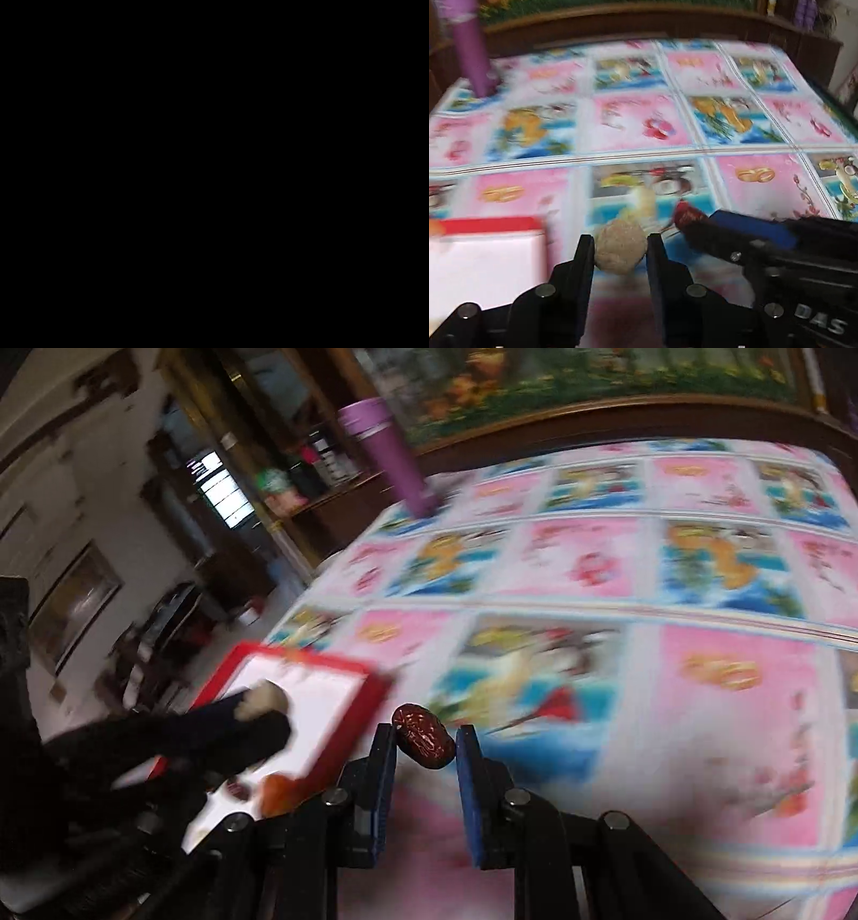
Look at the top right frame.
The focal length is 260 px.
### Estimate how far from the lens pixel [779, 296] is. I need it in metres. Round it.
Maybe 0.08 metres.

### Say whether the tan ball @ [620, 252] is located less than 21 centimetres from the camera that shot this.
yes

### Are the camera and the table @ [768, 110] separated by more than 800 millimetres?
no

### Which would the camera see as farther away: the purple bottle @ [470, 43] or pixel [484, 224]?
It would be the purple bottle @ [470, 43].

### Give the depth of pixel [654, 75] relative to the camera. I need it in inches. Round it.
Close to 17 inches.

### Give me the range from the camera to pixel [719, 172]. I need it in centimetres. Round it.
Estimated at 28 centimetres.

